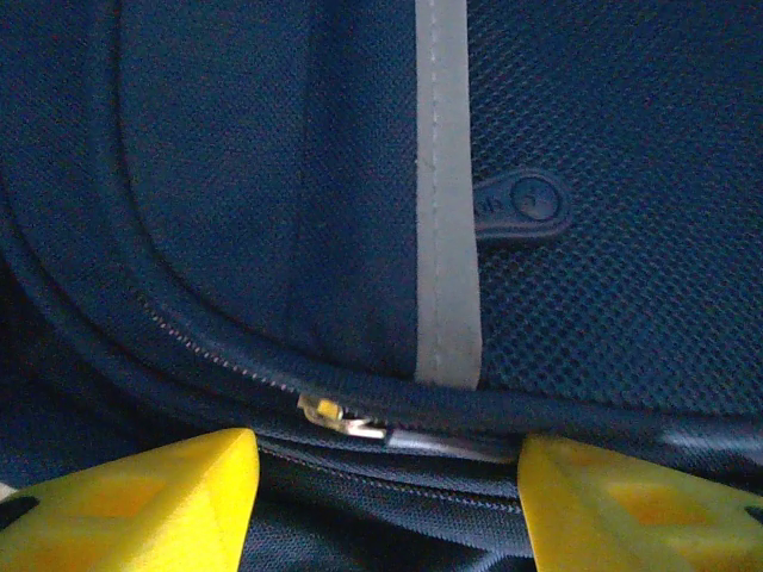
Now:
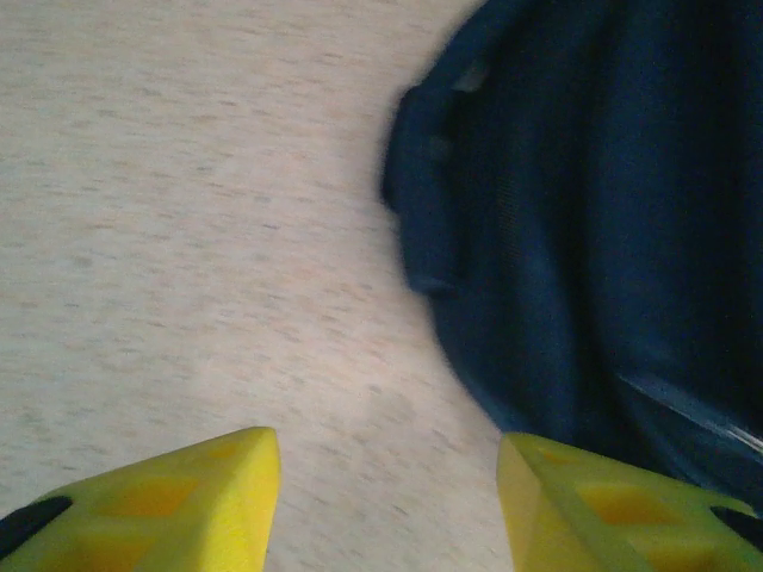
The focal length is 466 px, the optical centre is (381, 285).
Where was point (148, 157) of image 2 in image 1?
out of view
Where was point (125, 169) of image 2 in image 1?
out of view
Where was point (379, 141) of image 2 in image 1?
out of view
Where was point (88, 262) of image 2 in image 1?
out of view
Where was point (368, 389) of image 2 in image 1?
out of view
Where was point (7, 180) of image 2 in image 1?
out of view
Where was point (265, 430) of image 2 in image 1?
on the gripper
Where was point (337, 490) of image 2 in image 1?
out of view
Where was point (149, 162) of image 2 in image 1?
out of view
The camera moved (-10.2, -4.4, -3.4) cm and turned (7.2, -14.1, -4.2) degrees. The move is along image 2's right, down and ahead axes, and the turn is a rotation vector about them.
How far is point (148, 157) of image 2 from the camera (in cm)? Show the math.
In image 1: out of view, so can't triangulate
Estimated depth ≈ 25.3 cm
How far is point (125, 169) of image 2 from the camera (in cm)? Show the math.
In image 1: out of view, so can't triangulate
Estimated depth ≈ 25.1 cm
